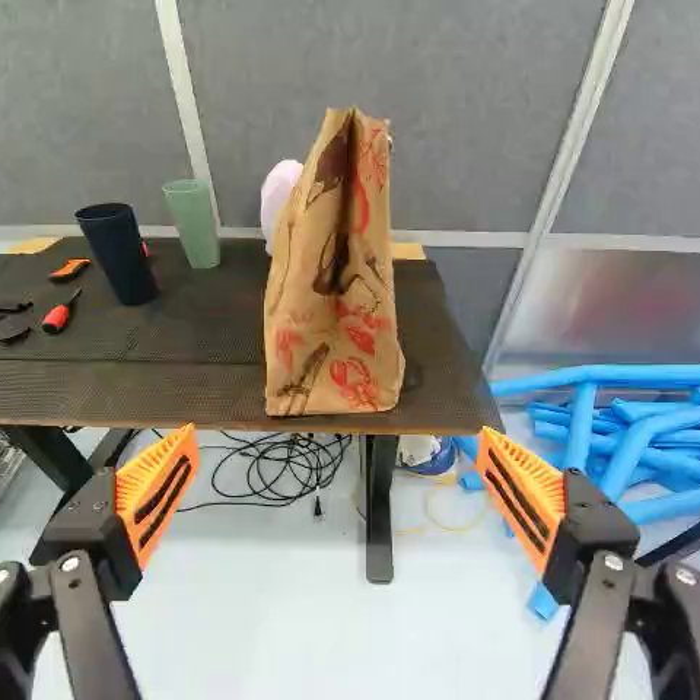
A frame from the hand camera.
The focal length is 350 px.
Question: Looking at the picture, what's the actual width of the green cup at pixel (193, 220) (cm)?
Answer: About 7.7 cm across.

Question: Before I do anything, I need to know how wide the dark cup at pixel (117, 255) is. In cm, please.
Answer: Just about 8.7 cm.

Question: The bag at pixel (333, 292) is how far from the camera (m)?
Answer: Maybe 0.367 m.

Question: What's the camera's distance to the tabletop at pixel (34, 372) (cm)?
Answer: It's about 52.5 cm away.

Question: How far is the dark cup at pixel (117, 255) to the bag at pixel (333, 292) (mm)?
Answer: Roughly 465 mm.

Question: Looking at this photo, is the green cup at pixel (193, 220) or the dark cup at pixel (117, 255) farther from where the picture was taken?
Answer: The farther one is the green cup.

